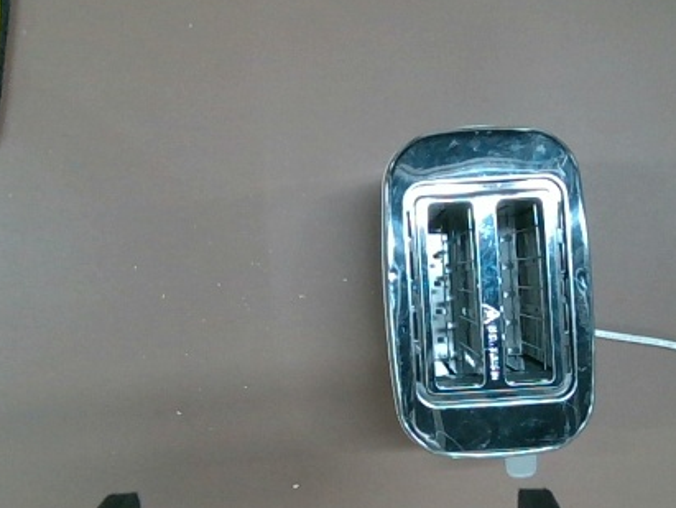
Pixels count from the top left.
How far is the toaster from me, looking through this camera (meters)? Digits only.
0.473
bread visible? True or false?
false
